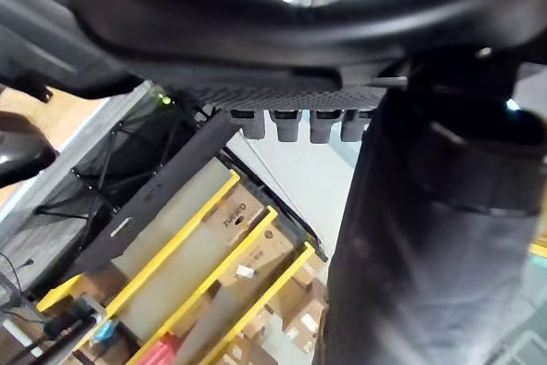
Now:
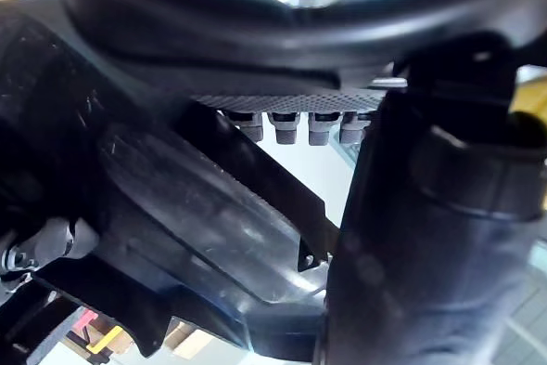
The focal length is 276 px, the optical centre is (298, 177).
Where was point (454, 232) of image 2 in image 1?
on the gripper
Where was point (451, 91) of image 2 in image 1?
on the gripper
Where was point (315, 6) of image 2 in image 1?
moved
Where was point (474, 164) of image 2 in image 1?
on the gripper
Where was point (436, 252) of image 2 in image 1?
on the gripper
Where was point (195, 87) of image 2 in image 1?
on the gripper
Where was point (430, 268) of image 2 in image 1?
on the gripper
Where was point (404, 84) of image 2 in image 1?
on the gripper
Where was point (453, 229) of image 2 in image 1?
on the gripper
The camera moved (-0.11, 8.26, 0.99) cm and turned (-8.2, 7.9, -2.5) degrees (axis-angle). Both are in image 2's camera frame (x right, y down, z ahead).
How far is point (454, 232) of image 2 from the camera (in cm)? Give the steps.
In image 1: it moves with the camera, so can't triangulate
Estimated depth ≈ 4.6 cm
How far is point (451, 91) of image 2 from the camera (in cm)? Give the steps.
In image 1: it moves with the camera, so can't triangulate
Estimated depth ≈ 5.0 cm
